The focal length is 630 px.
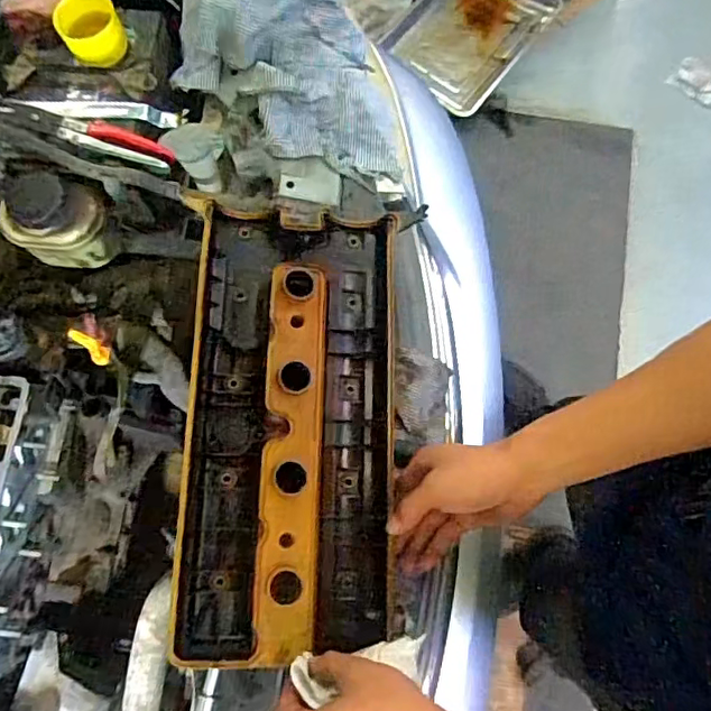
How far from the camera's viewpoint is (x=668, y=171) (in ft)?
5.409

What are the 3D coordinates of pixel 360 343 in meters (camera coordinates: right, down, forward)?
(0.005, -0.012, 0.653)

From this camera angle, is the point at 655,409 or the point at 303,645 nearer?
the point at 655,409

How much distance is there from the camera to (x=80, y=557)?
95.4 centimetres

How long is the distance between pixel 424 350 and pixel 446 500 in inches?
9.60

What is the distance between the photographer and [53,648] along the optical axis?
81.0 cm

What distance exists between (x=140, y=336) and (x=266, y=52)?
1.335 feet

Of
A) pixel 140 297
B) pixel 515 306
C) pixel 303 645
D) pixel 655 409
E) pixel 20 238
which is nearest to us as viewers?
pixel 655 409

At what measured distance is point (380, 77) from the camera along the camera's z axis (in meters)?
0.824

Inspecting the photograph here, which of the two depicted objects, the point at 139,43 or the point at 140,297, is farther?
the point at 140,297

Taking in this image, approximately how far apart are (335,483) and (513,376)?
925mm

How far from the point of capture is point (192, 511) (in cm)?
59.2

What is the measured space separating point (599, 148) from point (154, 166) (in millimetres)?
1350

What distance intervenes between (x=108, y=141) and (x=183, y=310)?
1.048ft

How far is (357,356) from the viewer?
0.647 meters

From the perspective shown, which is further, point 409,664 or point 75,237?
point 75,237

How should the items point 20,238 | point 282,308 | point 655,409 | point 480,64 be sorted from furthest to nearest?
1. point 480,64
2. point 20,238
3. point 282,308
4. point 655,409

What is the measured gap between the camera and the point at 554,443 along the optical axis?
0.503 metres

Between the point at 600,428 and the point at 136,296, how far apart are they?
71.9 centimetres

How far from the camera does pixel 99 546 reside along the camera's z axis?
0.991 m

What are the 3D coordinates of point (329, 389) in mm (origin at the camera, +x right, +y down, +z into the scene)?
(-26, 34, 625)

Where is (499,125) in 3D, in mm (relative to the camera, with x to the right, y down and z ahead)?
(383, -613, 1686)

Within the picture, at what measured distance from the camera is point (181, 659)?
0.532 m
